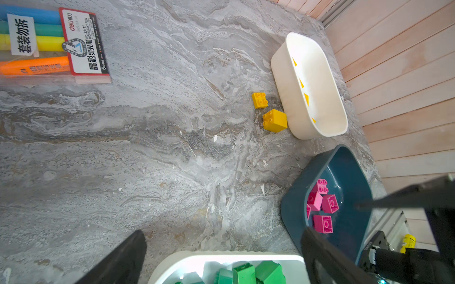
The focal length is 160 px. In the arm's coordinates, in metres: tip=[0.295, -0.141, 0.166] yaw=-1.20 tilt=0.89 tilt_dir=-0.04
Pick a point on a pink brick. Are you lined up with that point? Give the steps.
Pink brick: at (321, 221)
Where the gripper would land, going straight down: (172, 218)
Gap right in the picture: about 0.300 m
Gap up in the picture: about -0.015 m
Picture right, in the arm's axes = (cos(yaw), sin(yaw)) = (cos(-1.20), sin(-1.20)) = (0.362, -0.932)
Picture up, in the arm's axes = (-sin(yaw), cos(yaw)) = (0.932, 0.362)
Move = gap right * picture right + gap up * picture up = 0.300 * (0.362, -0.932) + (-0.015) * (0.932, 0.362) = (0.095, -0.285) m
New position = tip + move = (0.295, -0.141) + (0.095, -0.285) = (0.390, -0.426) m
Distance to move = sqrt(0.095^2 + (-0.285)^2) = 0.300 m
Lined up (within 0.02 m)? 0.300 >= 0.02, so no
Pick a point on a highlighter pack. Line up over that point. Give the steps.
Highlighter pack: at (51, 43)
Where the gripper would land, going straight down: (172, 218)
Gap right in the picture: about -0.166 m
Gap up in the picture: about 0.191 m
Picture right, in the arm's axes = (cos(yaw), sin(yaw)) = (cos(-1.20), sin(-1.20)) = (0.362, -0.932)
Picture up, in the arm's axes = (-sin(yaw), cos(yaw)) = (0.932, 0.362)
Move = gap right * picture right + gap up * picture up = -0.166 * (0.362, -0.932) + 0.191 * (0.932, 0.362) = (0.118, 0.224) m
New position = tip + move = (0.295, -0.141) + (0.118, 0.224) = (0.413, 0.083) m
Distance to move = sqrt(0.118^2 + 0.224^2) = 0.253 m
Already lined up (within 0.02 m)? 0.253 >= 0.02, so no
